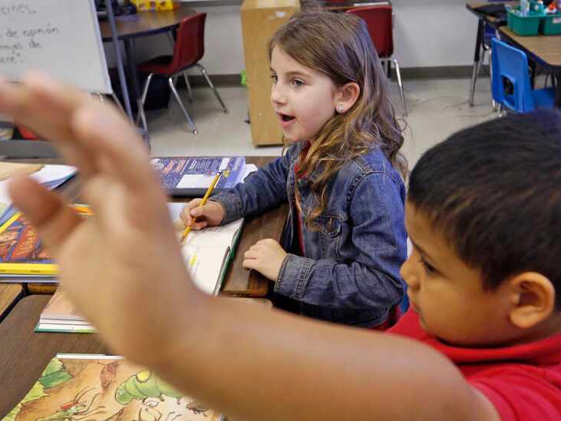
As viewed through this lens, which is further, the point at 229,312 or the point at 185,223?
the point at 185,223

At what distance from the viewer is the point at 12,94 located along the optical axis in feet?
0.82

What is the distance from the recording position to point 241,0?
4.84 meters

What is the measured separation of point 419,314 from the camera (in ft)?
2.00

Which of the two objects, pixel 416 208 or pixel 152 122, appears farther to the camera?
pixel 152 122

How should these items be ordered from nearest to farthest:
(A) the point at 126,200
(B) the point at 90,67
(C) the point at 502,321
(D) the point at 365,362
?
1. (A) the point at 126,200
2. (D) the point at 365,362
3. (C) the point at 502,321
4. (B) the point at 90,67

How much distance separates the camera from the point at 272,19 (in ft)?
10.6

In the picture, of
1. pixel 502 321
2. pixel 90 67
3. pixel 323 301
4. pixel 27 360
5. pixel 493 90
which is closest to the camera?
pixel 502 321

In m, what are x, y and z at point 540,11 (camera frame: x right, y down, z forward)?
(1.54, -1.18, 3.13)

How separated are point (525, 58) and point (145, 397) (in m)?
2.47

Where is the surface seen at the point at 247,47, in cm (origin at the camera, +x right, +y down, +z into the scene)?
(-21, -104, 334)

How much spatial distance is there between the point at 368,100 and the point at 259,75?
2.38 m

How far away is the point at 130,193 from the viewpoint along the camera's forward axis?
0.80ft

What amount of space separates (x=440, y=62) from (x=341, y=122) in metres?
4.24

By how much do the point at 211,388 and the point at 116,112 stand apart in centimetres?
15

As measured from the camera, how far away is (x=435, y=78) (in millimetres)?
5052

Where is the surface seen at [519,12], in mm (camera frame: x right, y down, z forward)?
(1440, -1193, 3182)

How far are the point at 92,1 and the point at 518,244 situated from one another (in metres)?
2.26

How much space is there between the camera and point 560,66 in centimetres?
254

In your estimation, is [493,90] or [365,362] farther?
[493,90]

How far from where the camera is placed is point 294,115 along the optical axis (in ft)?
4.00

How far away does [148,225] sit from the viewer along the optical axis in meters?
0.25

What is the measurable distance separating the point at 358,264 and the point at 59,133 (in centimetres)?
88
